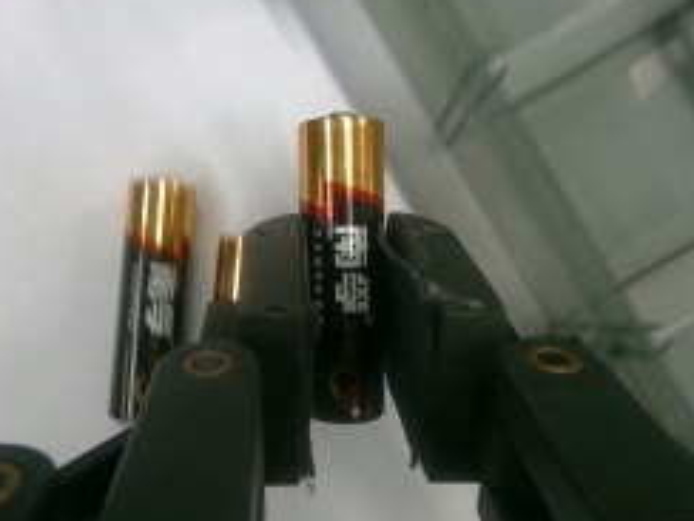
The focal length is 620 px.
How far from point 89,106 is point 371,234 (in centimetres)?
8.2

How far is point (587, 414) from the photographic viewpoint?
0.208ft

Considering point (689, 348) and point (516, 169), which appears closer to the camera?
point (516, 169)

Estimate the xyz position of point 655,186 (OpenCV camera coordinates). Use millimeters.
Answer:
(67, -16, 142)

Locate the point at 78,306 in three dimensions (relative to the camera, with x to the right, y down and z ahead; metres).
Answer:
(-0.060, 0.010, 0.133)

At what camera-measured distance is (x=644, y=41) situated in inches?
5.66

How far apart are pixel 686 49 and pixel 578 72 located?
2.4 centimetres

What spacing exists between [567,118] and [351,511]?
98 mm

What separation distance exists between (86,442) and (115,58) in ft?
0.283

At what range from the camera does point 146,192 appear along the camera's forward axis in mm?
123

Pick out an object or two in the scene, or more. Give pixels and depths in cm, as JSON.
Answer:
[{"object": "battery", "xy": [342, 246], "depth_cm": 9.0}]

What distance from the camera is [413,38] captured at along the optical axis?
0.429 feet

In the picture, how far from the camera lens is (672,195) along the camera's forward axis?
0.465 ft

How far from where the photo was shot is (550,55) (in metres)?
0.112

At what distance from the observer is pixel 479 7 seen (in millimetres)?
143

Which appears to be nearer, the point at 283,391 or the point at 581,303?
the point at 283,391

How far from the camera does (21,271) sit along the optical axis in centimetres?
13.3

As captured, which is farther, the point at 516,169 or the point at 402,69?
the point at 402,69
